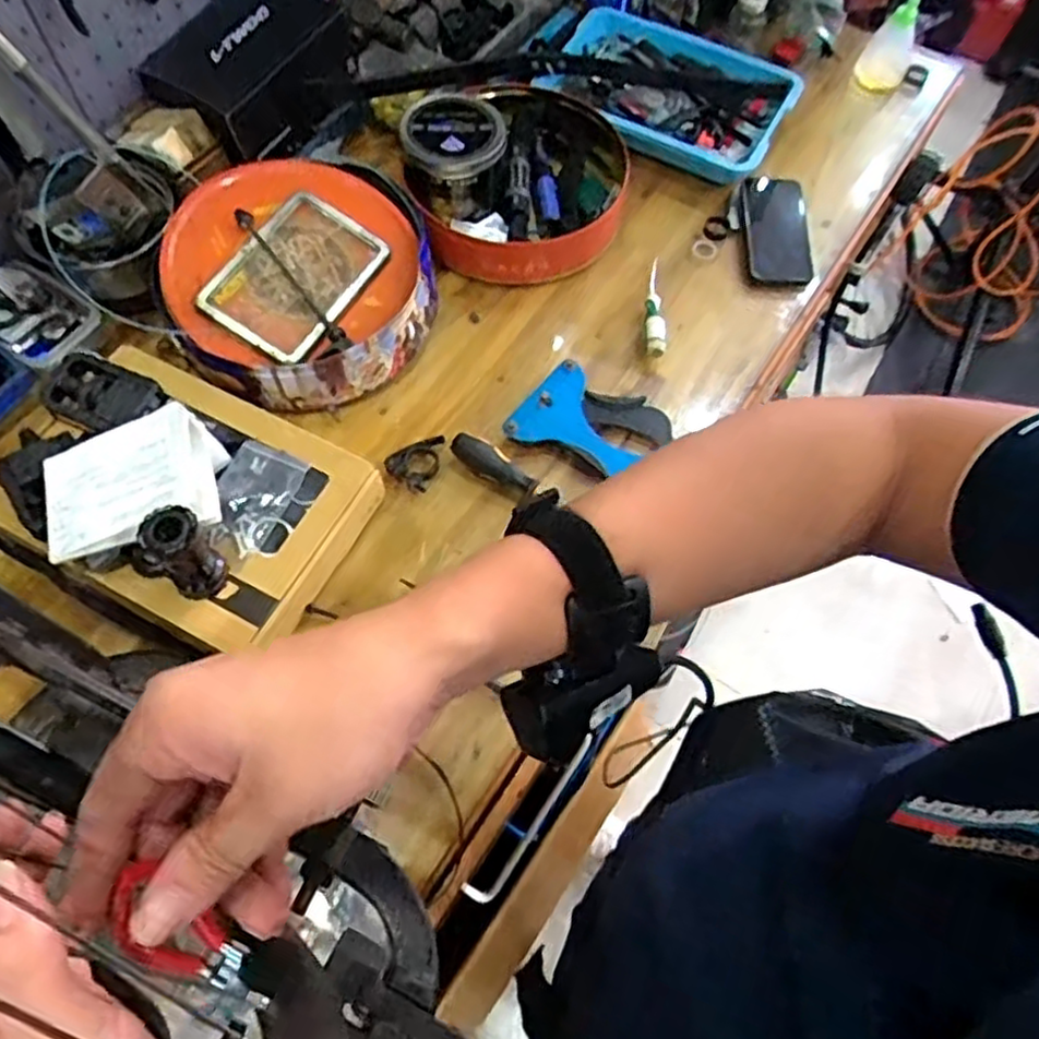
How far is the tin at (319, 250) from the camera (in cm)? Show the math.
Edges: (157, 286), (435, 286)
Real span ≈ 30.1 cm
Apparent span = 435 - 157 = 278 px
Focal length ≈ 760 px
Depth = focal length × real span / apparent span = 760 × 30.1 / 278 = 82.3 cm
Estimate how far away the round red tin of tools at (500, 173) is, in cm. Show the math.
Edges: (403, 176), (630, 176)
Real span ≈ 27.7 cm
Apparent span = 630 - 403 = 227 px
Depth = focal length × real span / apparent span = 760 × 27.7 / 227 = 92.7 cm
